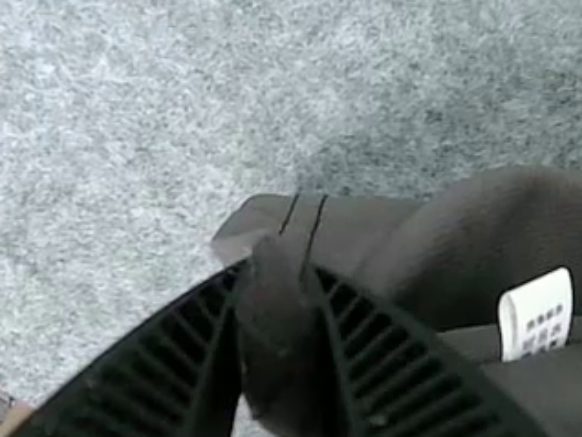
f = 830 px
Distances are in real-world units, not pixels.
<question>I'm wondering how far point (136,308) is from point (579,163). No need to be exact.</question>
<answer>approximately 0.14 metres</answer>
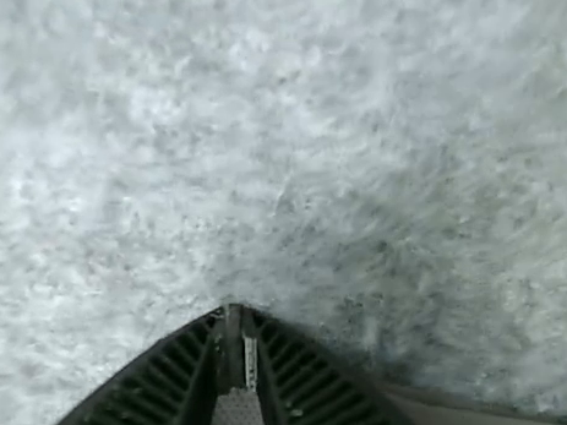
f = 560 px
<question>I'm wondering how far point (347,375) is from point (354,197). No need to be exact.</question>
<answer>approximately 0.03 metres</answer>
